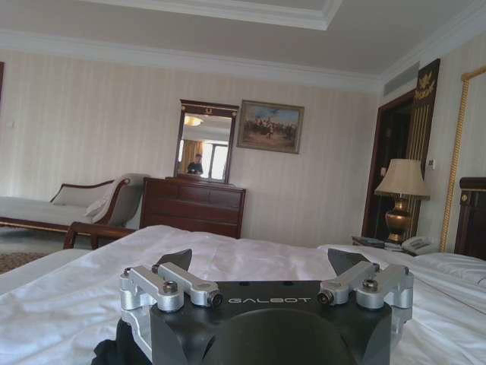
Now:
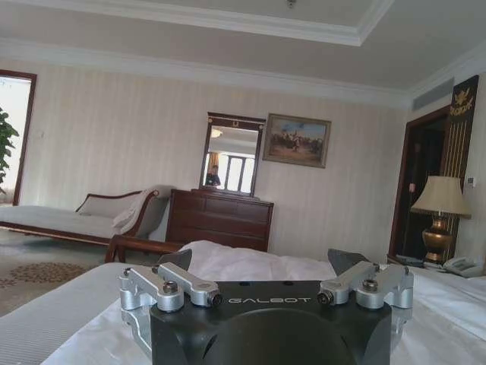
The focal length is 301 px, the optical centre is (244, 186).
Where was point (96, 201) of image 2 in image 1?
[70, 191]
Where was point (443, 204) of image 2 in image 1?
[403, 186]
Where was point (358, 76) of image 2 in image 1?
[329, 61]
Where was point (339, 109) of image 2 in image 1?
[312, 94]
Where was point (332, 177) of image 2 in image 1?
[305, 163]
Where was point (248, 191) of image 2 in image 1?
[222, 178]
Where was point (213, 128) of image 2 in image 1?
[188, 115]
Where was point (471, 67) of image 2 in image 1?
[434, 50]
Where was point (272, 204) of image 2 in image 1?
[244, 191]
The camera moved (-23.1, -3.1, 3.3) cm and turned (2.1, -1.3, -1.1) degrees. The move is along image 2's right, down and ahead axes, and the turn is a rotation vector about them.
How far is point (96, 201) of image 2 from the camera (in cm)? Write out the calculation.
Same point in image 1: (70, 191)
Lens distortion: small
With the camera's turn undone = (70, 191) rotated by (-2.1, 1.3, 1.1) degrees = (79, 199)
Shift in x = 79 - 96 = -17 px
Pixels from centre = 79 - 244 = -165 px
Depth = (focal length * move right - pixels from centre * move ahead) / shift = (301 * (-23.1) - (-165) * 3.3) / (-17) = (-6953.1 - (-544.5)) / (-17) = -6408.6 / (-17) = 377.0 cm
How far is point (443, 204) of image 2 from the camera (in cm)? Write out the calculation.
Same point in image 1: (403, 186)
Lens distortion: small
With the camera's turn undone = (403, 186) rotated by (-2.1, 1.3, 1.1) degrees = (412, 200)
Shift in x = 412 - 443 = -31 px
Pixels from centre = 412 - 244 = 168 px
Depth = (focal length * move right - pixels from centre * move ahead) / shift = (301 * (-23.1) - 168 * 3.3) / (-31) = (-6953.1 - 554.4) / (-31) = -7507.5 / (-31) = 242.2 cm
